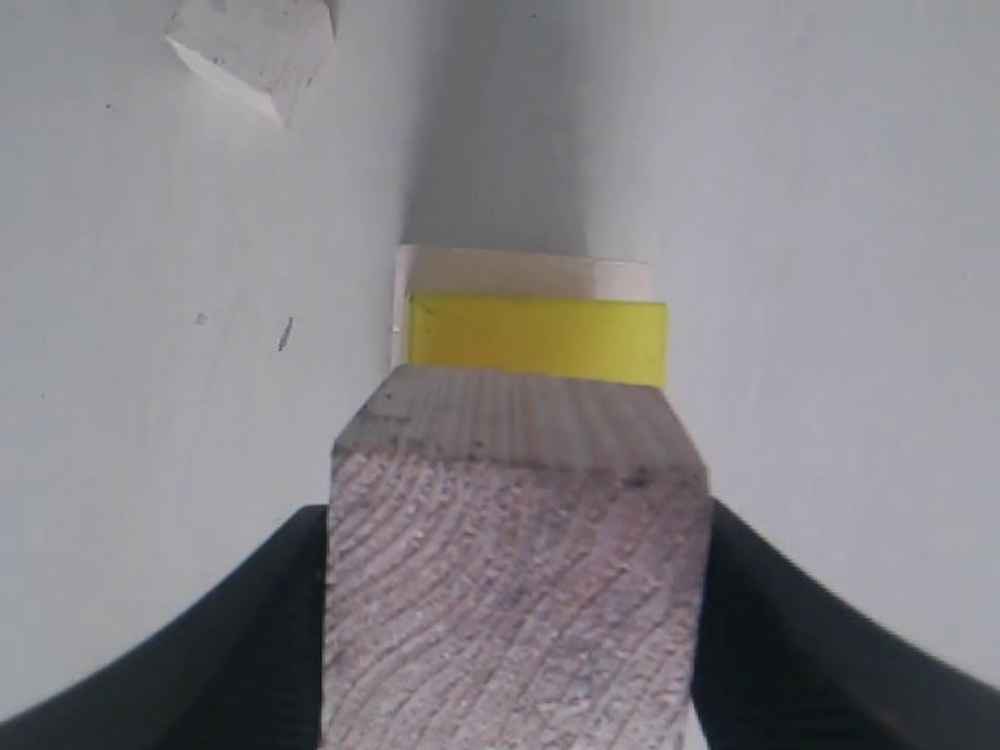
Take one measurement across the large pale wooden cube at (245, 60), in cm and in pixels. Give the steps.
Physical span ≈ 5.0 cm
Endpoints: (183, 60), (324, 60)
Span in the image = 324 - 183 = 141 px
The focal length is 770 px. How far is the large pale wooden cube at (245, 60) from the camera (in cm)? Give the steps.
Distance from the camera = focal length * physical span / span in the image = 770 * 5.0 / 141 = 27.3 cm
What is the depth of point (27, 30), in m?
0.292
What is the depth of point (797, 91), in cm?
33.6
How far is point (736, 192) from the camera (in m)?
0.332
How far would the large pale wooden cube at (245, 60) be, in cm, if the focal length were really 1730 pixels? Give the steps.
Distance from the camera = focal length * physical span / span in the image = 1730 * 5.0 / 141 = 61.3 cm
